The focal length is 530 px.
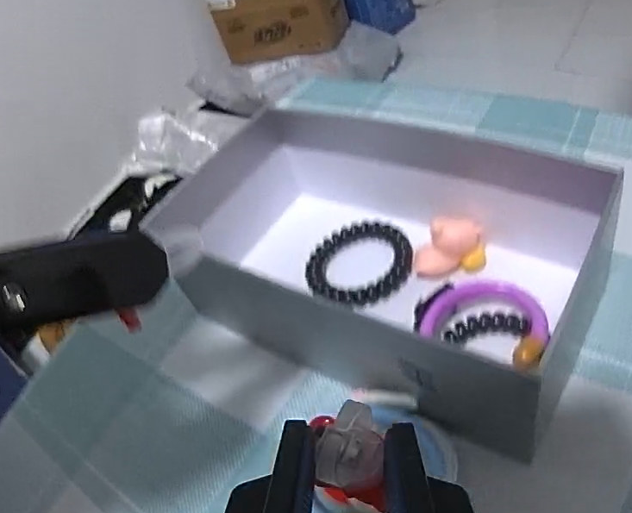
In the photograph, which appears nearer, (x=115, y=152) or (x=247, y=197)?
(x=247, y=197)

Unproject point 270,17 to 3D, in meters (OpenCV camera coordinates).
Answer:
(-0.105, -0.522, 1.077)

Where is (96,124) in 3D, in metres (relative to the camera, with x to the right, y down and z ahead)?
(-0.463, -0.284, 1.036)

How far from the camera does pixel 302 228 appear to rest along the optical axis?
11.43 inches

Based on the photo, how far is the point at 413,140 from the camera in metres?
0.228

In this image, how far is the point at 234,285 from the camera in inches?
8.03

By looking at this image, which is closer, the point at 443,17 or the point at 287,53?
the point at 287,53

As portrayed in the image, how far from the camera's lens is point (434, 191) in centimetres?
24.3

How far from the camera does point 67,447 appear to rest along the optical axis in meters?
0.234

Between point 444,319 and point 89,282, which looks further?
point 444,319

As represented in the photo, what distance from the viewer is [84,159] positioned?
103.6 centimetres

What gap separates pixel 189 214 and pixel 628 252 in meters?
0.208

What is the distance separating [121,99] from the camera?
1.066m

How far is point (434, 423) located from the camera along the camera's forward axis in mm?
185

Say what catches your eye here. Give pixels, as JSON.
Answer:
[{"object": "blue bracelet", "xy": [437, 448]}]

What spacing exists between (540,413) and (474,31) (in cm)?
135.1

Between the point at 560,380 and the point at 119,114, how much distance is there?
1102mm

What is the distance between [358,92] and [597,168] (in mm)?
231
